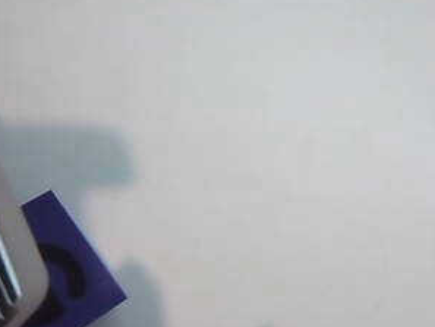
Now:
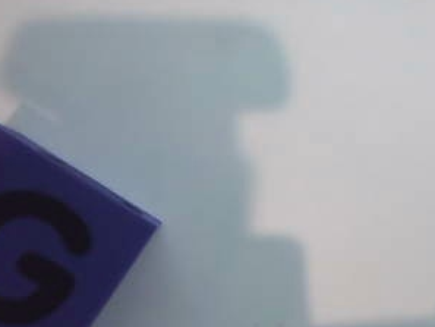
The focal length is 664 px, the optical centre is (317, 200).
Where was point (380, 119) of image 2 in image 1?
[187, 58]
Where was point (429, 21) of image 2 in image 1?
out of view
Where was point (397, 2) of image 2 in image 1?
out of view
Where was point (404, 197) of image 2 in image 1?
[207, 113]
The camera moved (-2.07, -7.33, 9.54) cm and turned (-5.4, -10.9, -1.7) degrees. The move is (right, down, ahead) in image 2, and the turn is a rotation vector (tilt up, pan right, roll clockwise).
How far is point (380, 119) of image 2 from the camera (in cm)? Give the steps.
Same point in image 1: (187, 58)
Lens distortion: small
Without the rotation = (187, 58) rotated by (5.4, 10.9, 1.7) degrees = (319, -8)
Shift in y = -8 - 119 = -127 px
Pixels from centre = -8 - 200 = -208 px
Depth = (focal length * move down - pixels from centre * move ahead) / shift = (664 * (-7.33) - (-208) * 9.54) / (-127) = (-4867.12 - (-1984.32)) / (-127) = -2882.8 / (-127) = 22.7 cm
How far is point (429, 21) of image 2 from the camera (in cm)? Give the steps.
Same point in image 1: out of view, so can't triangulate
Estimated depth ≈ 23.6 cm
